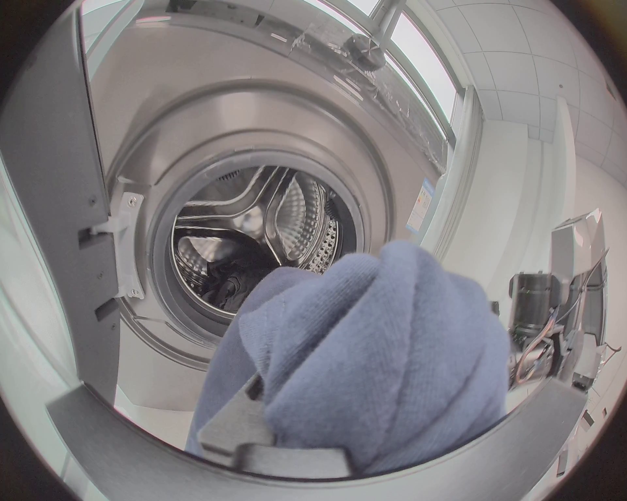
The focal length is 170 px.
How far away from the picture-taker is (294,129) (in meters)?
0.161

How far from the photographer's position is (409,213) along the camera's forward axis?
0.296 m

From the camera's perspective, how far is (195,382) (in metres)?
0.234

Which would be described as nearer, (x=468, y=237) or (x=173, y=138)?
(x=173, y=138)

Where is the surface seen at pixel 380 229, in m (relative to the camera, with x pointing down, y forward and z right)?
(-0.036, 0.284, 0.119)

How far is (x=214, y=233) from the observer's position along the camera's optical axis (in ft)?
1.378

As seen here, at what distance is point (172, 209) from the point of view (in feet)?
0.448

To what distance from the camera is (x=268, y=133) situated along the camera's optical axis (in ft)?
0.503

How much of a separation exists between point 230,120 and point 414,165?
0.288 meters

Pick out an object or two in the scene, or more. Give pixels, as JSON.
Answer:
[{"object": "garment", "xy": [379, 352]}]

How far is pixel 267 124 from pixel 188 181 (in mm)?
99

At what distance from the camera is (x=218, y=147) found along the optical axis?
5.41 inches

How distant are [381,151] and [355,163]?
0.048 metres

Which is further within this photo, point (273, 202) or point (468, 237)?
point (468, 237)

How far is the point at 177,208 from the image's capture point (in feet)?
0.456

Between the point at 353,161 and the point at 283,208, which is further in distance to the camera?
the point at 283,208

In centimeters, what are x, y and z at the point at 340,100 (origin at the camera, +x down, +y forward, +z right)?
(-17.6, 15.8, 3.2)

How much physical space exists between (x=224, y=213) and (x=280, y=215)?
0.158 m
